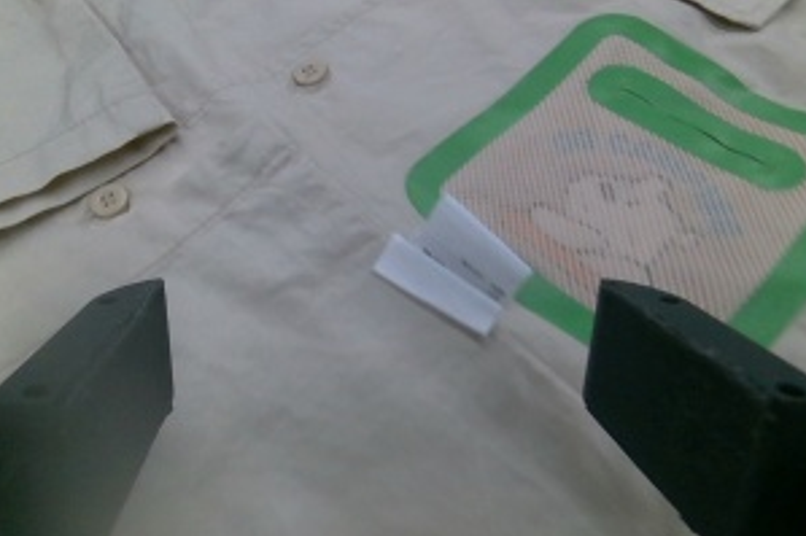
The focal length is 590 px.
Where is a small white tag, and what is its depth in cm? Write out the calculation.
Pixel: (456, 270)
Edge pixels: (416, 236), (505, 297)
Apparent size = √((505 − 416)² + (297 − 236)²) = 108 px
Physical size ≈ 2.5 cm
Distance = focal length × physical size ÷ apparent size = 590 × 2.5 ÷ 108 = 13.7 cm
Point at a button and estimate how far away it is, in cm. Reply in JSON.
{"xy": [109, 203], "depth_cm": 16.0}
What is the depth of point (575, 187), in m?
0.16
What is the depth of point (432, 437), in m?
0.13
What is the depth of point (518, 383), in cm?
13.1
